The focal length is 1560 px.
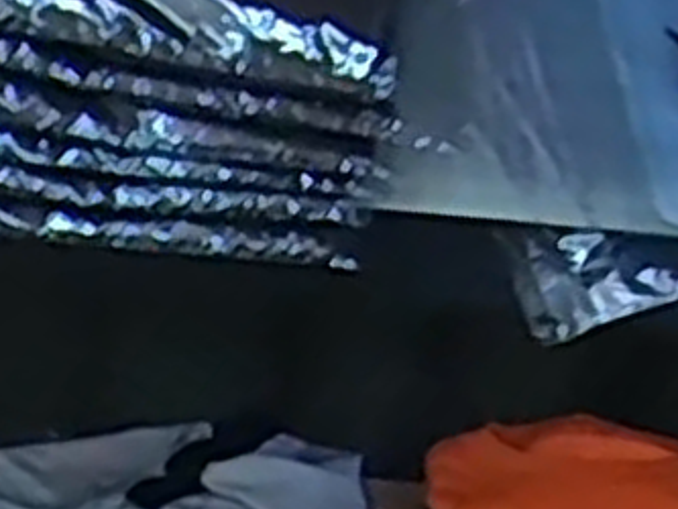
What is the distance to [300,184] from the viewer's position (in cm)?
46.1

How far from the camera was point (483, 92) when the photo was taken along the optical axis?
0.553m

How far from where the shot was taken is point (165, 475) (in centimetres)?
100.3

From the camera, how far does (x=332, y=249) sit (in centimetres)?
47.2

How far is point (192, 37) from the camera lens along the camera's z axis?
0.435 meters

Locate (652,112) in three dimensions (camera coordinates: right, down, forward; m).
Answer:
(0.106, -0.048, 0.534)

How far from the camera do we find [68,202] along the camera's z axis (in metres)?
0.472

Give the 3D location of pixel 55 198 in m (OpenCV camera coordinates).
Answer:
(-0.085, -0.017, 0.473)

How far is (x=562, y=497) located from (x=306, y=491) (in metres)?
0.181

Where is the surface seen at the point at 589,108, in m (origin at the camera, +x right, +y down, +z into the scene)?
(0.084, -0.049, 0.532)

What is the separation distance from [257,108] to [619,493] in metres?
0.520

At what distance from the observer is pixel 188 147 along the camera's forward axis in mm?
460

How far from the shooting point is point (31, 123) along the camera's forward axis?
45.8 centimetres

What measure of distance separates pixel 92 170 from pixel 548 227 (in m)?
0.140

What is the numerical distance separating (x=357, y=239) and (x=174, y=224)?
2.20 inches

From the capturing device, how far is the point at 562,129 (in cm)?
51.9
